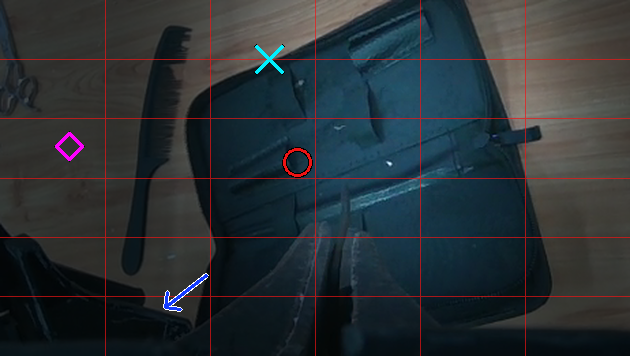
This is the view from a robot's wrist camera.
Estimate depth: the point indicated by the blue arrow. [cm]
The distance from the camera to the point indicated by the blue arrow is 45 cm.

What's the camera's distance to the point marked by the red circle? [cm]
The point marked by the red circle lies at roughly 40 cm from the camera.

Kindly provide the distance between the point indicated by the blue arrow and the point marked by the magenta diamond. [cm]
Measured in 3D, the distance from the point indicated by the blue arrow to the point marked by the magenta diamond is 19 cm.

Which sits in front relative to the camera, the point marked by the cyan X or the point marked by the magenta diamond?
Between the point marked by the cyan X and the point marked by the magenta diamond, the one that comes first in depth is the point marked by the cyan X.

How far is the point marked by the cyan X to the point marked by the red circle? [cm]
Measured point to point, the point marked by the cyan X and the point marked by the red circle are 9 cm apart.

